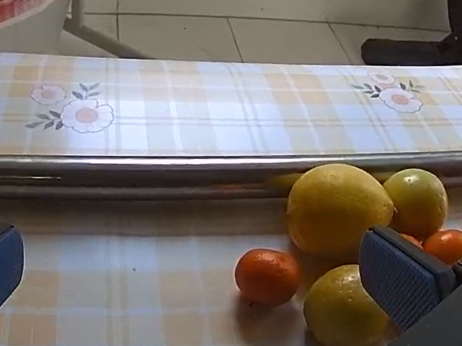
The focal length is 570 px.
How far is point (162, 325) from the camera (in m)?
0.277
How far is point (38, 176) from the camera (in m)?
0.323
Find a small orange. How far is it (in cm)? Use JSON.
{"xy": [265, 274], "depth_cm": 27.9}
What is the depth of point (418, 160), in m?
0.362
